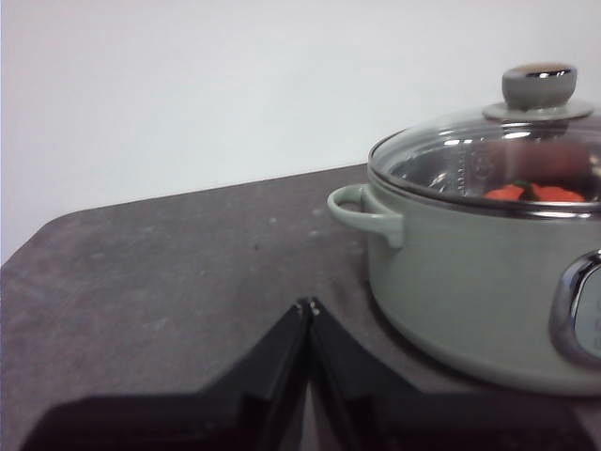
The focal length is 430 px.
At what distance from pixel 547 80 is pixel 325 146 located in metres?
0.550

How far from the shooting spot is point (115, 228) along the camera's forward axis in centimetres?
66.4

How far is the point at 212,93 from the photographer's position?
2.418 feet

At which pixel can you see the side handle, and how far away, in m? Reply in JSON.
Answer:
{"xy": [363, 216], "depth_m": 0.284}

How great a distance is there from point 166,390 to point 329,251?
24.1 cm

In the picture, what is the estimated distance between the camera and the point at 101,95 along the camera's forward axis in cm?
71.2

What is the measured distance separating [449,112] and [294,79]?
30.5cm

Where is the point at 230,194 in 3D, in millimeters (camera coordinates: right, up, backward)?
(-135, 55, -747)

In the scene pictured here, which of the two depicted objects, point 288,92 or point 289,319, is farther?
point 288,92

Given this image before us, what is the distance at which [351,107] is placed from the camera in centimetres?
78.5

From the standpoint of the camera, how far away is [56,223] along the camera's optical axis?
72.4 centimetres

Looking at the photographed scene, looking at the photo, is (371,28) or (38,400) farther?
(371,28)

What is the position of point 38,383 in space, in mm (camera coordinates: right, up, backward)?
(-222, -131, -354)

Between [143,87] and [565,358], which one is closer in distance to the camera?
[565,358]

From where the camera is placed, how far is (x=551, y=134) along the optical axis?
0.941 feet

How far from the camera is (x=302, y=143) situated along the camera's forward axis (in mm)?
800

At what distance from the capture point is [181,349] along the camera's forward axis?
374mm

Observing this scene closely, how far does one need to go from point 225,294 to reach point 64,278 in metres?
0.229
